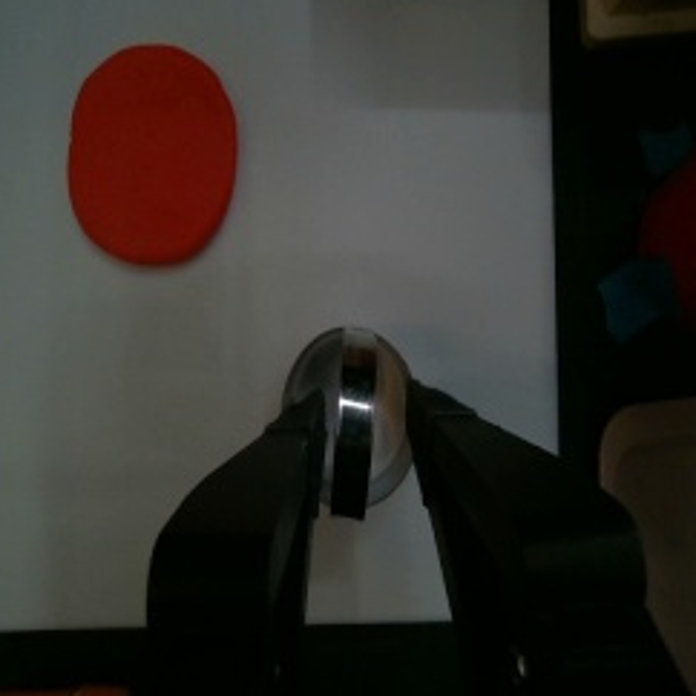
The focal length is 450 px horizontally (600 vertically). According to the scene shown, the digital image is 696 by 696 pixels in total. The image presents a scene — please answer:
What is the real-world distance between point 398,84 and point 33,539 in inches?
9.70

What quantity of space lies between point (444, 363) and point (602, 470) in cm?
8.7

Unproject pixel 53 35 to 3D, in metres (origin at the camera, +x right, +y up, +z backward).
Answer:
(-0.147, 0.117, -0.222)

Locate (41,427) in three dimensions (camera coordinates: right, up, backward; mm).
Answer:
(-150, -29, -216)

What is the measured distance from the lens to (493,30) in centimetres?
22.9

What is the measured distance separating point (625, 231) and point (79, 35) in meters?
0.285

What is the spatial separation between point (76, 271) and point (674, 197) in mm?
284

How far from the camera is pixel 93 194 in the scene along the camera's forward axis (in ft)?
0.703

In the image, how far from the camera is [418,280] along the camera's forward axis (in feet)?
0.733

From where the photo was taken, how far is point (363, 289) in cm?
22.2

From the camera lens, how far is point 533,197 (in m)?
0.227

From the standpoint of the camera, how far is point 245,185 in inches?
8.73

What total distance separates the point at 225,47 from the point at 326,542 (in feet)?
0.622

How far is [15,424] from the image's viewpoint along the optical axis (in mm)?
216

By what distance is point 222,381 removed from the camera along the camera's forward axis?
8.60 inches

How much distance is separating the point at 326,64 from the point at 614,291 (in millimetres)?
168

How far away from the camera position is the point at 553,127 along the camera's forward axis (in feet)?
0.754

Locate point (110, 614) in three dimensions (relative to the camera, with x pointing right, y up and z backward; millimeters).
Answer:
(-116, -97, -214)
